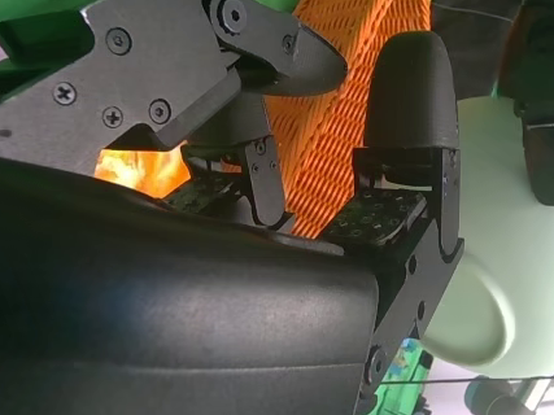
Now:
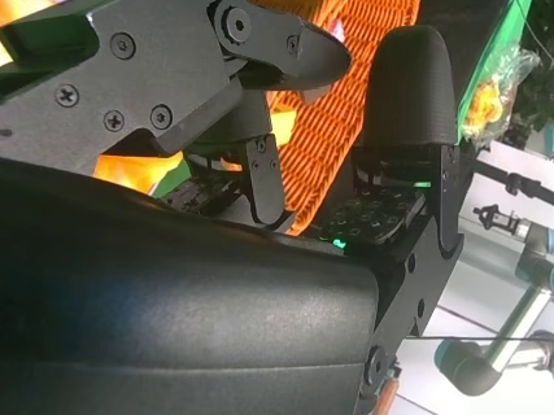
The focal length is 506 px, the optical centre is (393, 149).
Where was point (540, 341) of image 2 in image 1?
out of view
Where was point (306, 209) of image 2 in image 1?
hidden
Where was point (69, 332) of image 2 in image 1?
on the gripper
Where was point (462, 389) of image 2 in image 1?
out of view
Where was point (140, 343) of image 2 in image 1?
on the gripper
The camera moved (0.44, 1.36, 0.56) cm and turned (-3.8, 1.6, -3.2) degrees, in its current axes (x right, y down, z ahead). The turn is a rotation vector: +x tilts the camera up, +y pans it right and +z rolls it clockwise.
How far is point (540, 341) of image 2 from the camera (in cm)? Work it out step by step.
Match in image 1: out of view, so can't triangulate
Depth by eye: about 160.4 cm
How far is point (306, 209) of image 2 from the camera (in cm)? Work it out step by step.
Match in image 1: hidden, so can't triangulate
Depth by eye: about 45.5 cm
